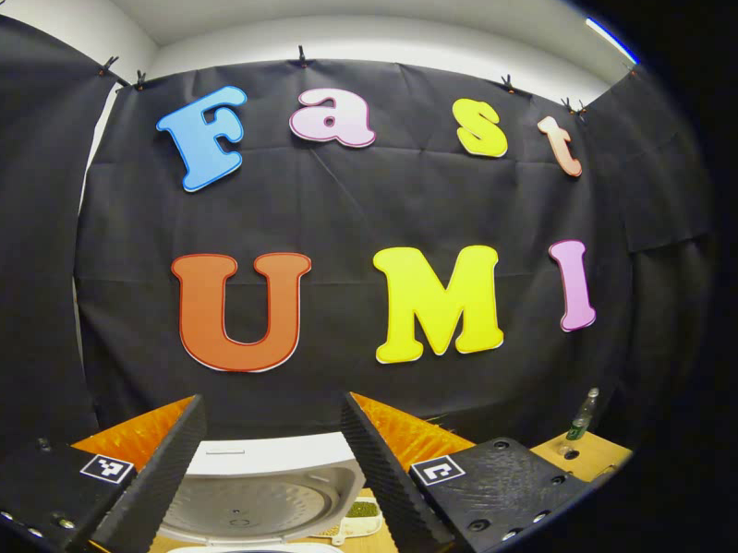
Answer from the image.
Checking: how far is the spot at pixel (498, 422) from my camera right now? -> Approximately 63.7 cm
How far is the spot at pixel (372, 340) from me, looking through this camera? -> Approximately 60.9 cm
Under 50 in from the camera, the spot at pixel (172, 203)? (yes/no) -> Yes
